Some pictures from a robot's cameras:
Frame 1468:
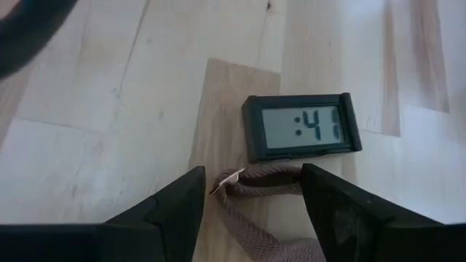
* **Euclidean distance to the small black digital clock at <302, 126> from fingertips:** 4.0 cm.
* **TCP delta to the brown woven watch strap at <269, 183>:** Right 0.8 cm; down 1.1 cm; forward 1.0 cm.
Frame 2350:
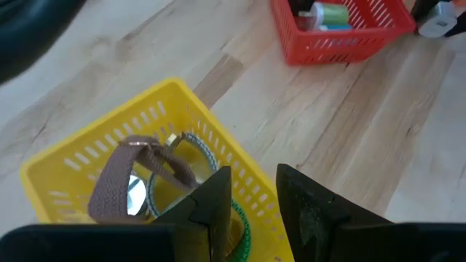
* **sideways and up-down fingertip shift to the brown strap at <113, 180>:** Left 7.5 cm; down 1.1 cm.
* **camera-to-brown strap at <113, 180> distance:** 12.5 cm.
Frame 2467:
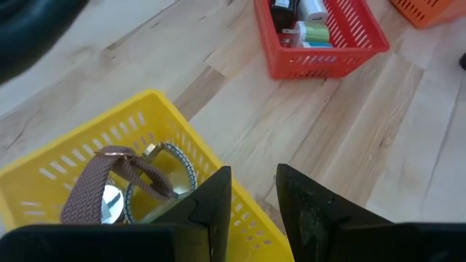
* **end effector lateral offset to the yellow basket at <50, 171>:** Left 13.4 cm.
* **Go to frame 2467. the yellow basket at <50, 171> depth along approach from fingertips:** 4.1 cm.
